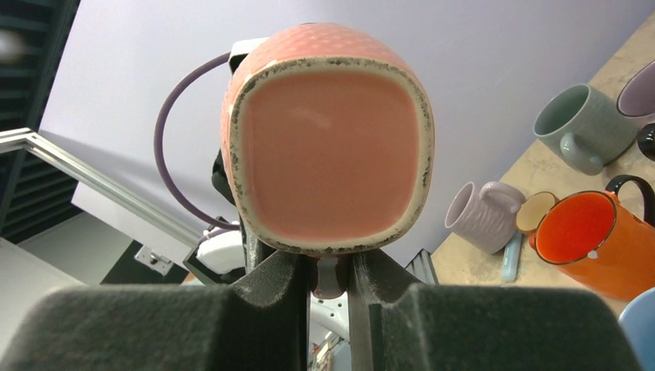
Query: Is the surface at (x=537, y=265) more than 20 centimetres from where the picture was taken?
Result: yes
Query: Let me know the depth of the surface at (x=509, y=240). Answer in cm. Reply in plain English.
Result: The surface at (x=509, y=240) appears at a camera distance of 53.1 centimetres.
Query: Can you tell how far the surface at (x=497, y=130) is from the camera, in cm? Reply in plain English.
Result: Looking through the camera, the surface at (x=497, y=130) is about 67.4 centimetres away.
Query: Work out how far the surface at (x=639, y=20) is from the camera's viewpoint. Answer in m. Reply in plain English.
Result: In this image, the depth of the surface at (x=639, y=20) is roughly 0.575 metres.
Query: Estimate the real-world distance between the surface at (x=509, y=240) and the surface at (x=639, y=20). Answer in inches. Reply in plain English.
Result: A string stretched from the surface at (x=509, y=240) to the surface at (x=639, y=20) would measure 17.8 inches.
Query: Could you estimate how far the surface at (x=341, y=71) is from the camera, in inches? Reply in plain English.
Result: The distance between the lens and the surface at (x=341, y=71) is 2.9 inches.
